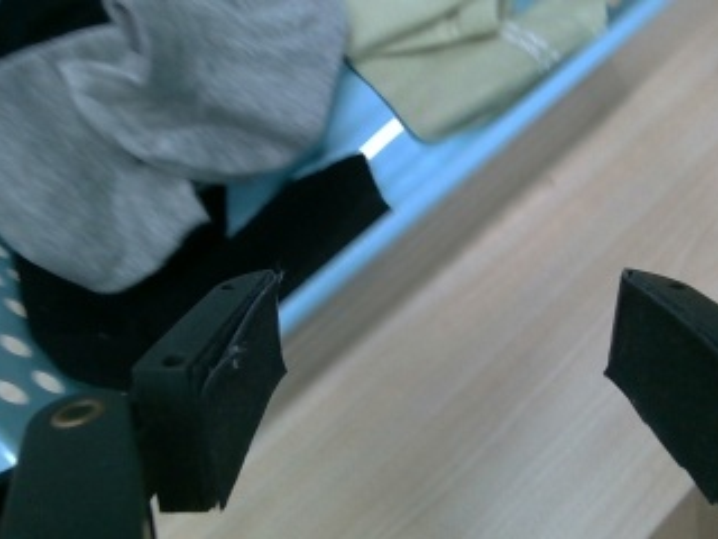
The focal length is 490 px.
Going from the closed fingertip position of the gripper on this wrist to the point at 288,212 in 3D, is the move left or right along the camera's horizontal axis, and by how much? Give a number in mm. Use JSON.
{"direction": "left", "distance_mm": 48}

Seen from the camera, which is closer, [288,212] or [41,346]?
[41,346]

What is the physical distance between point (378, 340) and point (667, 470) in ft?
0.486

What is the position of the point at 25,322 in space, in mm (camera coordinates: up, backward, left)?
(-17, -169, 109)

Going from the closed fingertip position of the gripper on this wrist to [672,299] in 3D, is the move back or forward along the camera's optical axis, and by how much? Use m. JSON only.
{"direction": "back", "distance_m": 0.034}

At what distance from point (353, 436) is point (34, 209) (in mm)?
144

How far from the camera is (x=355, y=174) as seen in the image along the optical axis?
0.210 metres

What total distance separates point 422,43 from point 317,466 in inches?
7.53

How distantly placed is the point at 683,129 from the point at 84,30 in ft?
0.902

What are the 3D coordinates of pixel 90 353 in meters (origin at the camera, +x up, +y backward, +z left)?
(-0.028, -0.171, 0.089)

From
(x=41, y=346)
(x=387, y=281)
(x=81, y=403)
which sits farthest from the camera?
(x=387, y=281)

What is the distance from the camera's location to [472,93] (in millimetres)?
209

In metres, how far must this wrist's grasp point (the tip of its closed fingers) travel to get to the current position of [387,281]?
0.105

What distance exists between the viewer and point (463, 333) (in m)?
0.216

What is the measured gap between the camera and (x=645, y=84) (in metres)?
0.235

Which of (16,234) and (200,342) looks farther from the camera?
(16,234)

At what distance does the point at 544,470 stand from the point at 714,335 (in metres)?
0.167

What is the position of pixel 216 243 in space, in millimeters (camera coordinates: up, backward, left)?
(11, -209, 59)

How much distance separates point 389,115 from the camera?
22.4cm

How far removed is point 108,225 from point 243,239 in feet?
0.158

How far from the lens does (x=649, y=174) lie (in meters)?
0.229

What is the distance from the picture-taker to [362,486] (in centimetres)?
20.7

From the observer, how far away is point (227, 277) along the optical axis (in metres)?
0.201

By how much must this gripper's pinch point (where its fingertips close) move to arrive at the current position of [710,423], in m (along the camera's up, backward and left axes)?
(-0.015, 0.045, -0.033)

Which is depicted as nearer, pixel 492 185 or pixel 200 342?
pixel 200 342

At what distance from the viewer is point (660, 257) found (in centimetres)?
22.5

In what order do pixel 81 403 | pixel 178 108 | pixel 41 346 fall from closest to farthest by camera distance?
pixel 81 403, pixel 41 346, pixel 178 108
